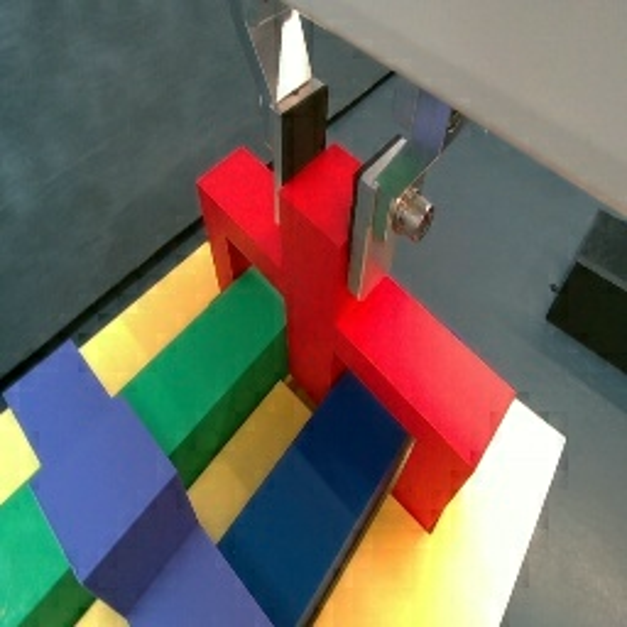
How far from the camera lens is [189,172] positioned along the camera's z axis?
0.350m

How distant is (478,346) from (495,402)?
17.3cm

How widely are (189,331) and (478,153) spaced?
374mm

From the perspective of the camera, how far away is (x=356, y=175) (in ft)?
0.371

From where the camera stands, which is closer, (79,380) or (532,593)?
(79,380)

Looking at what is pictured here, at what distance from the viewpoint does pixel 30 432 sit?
0.149 metres

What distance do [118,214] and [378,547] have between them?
27.4 cm

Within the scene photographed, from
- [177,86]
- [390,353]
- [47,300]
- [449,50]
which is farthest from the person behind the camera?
[177,86]

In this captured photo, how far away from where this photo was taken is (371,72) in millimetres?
491

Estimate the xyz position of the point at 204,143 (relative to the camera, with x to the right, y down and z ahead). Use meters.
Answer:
(-0.095, -0.122, 0.358)

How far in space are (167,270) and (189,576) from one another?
24.2cm

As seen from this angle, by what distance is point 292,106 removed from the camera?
12.4 cm

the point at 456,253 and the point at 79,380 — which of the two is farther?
the point at 456,253

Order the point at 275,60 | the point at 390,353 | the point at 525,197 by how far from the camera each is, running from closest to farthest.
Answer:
the point at 275,60, the point at 390,353, the point at 525,197

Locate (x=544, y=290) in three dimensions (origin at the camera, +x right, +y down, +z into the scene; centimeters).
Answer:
(20.4, -1.7, 32.5)

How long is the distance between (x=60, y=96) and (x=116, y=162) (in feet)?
0.167

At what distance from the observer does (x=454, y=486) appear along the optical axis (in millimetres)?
139

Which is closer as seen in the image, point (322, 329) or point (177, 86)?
point (322, 329)

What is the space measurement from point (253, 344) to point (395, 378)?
3.02 inches

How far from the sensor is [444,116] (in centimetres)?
9.2

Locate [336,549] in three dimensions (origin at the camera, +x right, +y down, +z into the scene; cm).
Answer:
(1.1, 6.6, 14.3)

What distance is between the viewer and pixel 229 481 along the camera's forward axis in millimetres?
186

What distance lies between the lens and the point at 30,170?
281mm
